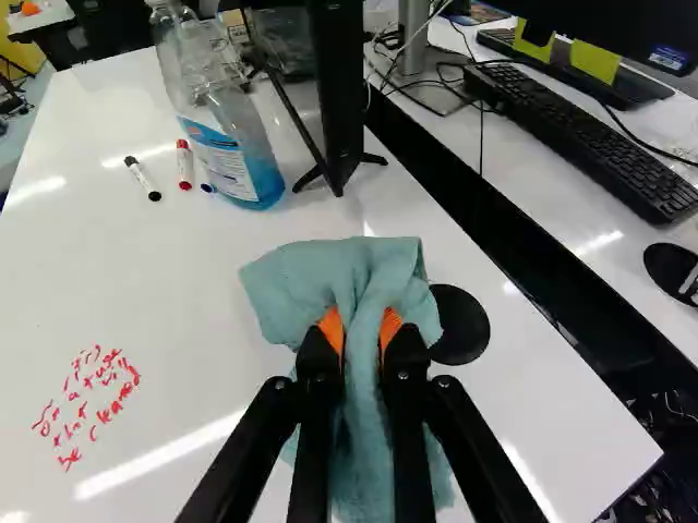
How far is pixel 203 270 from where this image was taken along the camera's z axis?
1.041 feet

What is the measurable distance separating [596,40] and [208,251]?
1.886ft

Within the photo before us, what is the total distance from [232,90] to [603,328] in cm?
50.5

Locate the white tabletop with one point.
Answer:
(208, 295)

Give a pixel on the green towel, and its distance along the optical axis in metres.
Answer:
[376,262], 0.162 metres

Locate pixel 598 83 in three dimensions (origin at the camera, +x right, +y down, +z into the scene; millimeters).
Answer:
(481, -382, 506)

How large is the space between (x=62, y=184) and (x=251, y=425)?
0.568 m

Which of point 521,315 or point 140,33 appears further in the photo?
point 140,33

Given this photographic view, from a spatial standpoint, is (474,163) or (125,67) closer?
(474,163)

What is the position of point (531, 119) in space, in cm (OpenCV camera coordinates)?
(28.7, -25.5, 42.8)

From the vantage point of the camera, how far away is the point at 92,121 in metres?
0.504

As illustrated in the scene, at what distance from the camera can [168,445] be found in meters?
0.223

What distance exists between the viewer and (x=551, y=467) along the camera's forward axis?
0.211 metres

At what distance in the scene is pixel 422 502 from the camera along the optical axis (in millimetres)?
80

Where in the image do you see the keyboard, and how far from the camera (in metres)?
(589, 142), 0.387 metres

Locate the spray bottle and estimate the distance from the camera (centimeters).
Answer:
[227,142], 28.0 centimeters

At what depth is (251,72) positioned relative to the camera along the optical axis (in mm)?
552

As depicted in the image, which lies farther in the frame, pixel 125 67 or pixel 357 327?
pixel 125 67

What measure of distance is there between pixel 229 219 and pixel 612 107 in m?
0.728

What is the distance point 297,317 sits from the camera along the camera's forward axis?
0.168 meters

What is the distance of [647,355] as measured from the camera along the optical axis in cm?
27.9
